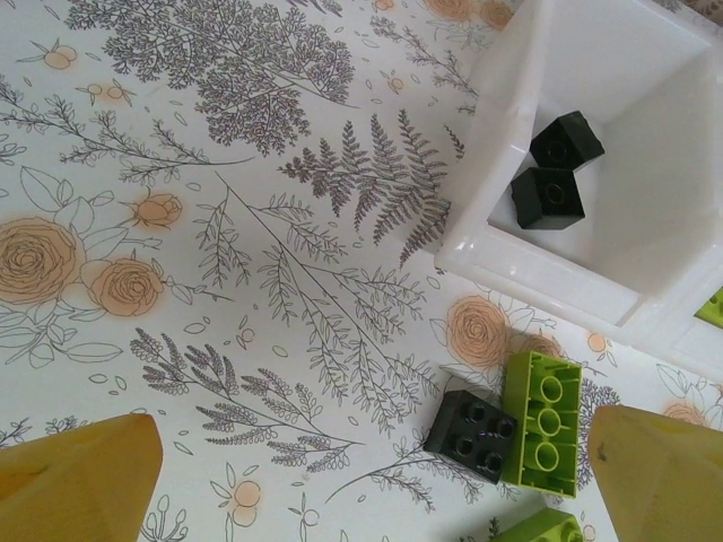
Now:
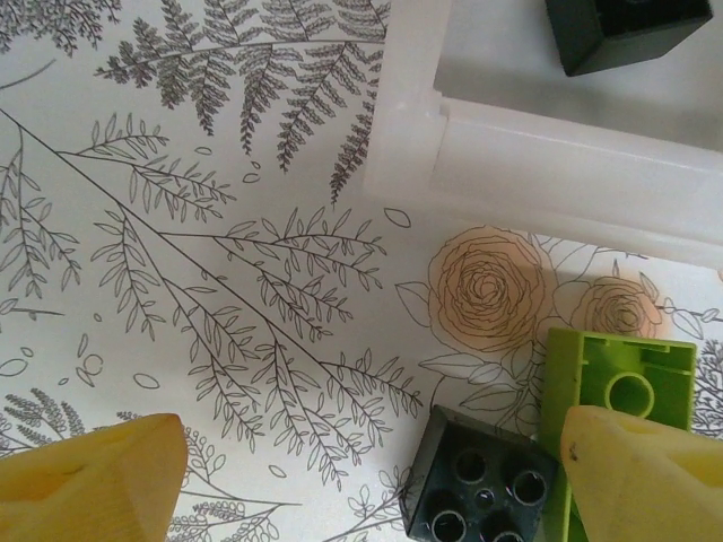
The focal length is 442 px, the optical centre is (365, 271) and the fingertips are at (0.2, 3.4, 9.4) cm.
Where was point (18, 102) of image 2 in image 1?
[229, 174]
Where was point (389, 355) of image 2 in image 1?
[423, 358]
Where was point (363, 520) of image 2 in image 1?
[401, 459]
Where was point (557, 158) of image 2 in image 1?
[529, 260]
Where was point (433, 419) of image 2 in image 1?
[448, 397]
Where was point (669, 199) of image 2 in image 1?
[571, 287]
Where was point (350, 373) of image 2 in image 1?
[401, 366]
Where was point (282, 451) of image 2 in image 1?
[358, 408]
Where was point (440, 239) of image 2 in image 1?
[454, 299]
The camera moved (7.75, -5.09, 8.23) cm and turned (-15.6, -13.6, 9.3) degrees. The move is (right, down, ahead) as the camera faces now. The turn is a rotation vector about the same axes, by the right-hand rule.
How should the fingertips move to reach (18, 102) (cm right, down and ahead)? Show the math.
In image 1: (229, 174)
Lens distortion: small
Corrected for the turn = (229, 174) rotated by (15.6, 13.6, -9.3) degrees = (306, 62)
Shift in x = 306 - 18 = 288 px
Pixels from centre = 306 - 365 = -59 px
Depth = (focal length * move right - pixels from centre * move ahead) / shift = (442 * 7.75 - (-59) * 8.23) / 288 = (3425.5 - (-485.57)) / 288 = 3911.07 / 288 = 13.6 cm
Right of the camera: about -10.8 cm
Down from the camera: about -5.3 cm
Offset = (right, down, depth) - fingertips = (-10.8, -5.3, 13.6) - (0.2, 3.4, 9.4) = (-11.0, -8.7, 4.2) cm
Would the fingertips close on that exact spot? no
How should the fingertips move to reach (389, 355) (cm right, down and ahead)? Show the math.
In image 1: (423, 358)
Lens distortion: small
Corrected for the turn = (423, 358) rotated by (15.6, 13.6, -9.3) degrees = (538, 218)
Shift in x = 538 - 389 = 149 px
Pixels from centre = 538 - 365 = 173 px
Depth = (focal length * move right - pixels from centre * move ahead) / shift = (442 * 7.75 - 173 * 8.23) / 149 = (3425.5 - 1423.79) / 149 = 2001.71 / 149 = 13.4 cm
Right of the camera = (x - centre x) * depth / focal length = (389 - 365) * 13.4 / 442 = 0.7 cm
Down from the camera = (y - centre y) * depth / focal length = (355 - 271) * 13.4 / 442 = 2.5 cm
Offset = (right, down, depth) - fingertips = (0.7, 2.5, 13.4) - (0.2, 3.4, 9.4) = (0.5, -0.9, 4.0) cm
Would the fingertips close on that exact spot? no
